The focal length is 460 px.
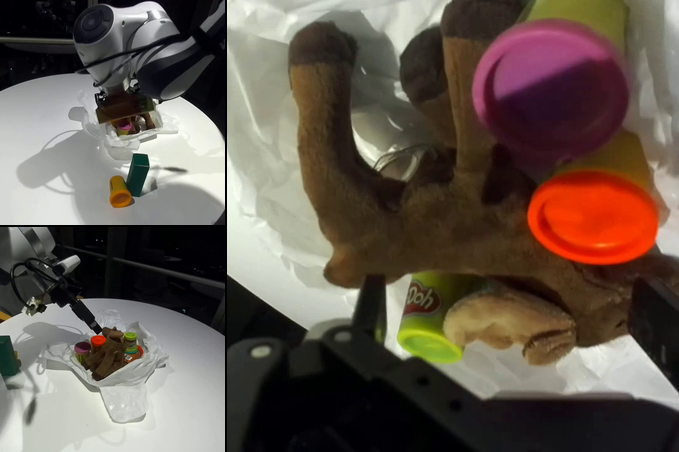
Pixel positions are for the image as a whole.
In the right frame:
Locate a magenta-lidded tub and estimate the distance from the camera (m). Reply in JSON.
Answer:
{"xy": [553, 88], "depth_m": 0.154}

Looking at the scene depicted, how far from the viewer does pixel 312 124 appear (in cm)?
19.9

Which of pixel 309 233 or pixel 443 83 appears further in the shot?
pixel 309 233

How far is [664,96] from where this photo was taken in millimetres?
162

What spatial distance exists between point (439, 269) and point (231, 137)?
0.406 feet

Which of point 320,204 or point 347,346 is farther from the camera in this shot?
point 320,204

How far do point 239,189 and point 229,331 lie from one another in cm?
122.1

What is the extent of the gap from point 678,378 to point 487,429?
83 millimetres

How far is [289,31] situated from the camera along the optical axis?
200mm

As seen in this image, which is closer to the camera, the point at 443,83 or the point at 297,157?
the point at 443,83

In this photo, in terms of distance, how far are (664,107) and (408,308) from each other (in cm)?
15.6

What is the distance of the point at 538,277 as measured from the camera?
8.57 inches

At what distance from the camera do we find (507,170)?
205 millimetres

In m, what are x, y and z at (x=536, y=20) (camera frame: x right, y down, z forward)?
(0.025, -0.063, 0.143)

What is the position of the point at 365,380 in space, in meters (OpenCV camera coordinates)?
(-0.018, 0.032, 0.094)

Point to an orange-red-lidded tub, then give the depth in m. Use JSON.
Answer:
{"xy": [593, 216], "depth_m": 0.192}

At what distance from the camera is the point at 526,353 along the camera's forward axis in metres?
0.217

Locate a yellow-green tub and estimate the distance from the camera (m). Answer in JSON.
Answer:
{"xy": [430, 324], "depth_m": 0.239}

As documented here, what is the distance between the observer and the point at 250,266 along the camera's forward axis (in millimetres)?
547

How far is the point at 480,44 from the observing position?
17.7 centimetres
